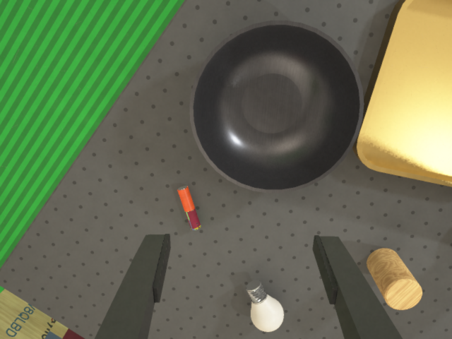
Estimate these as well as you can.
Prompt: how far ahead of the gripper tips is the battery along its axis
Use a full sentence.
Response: The along-axis distance from the fingertips to the battery works out to 20.5 centimeters.

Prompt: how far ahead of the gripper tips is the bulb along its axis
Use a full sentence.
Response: The along-axis distance from the fingertips to the bulb works out to 17.2 centimeters.

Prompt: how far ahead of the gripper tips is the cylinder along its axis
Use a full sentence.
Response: The along-axis distance from the fingertips to the cylinder works out to 15.1 centimeters.

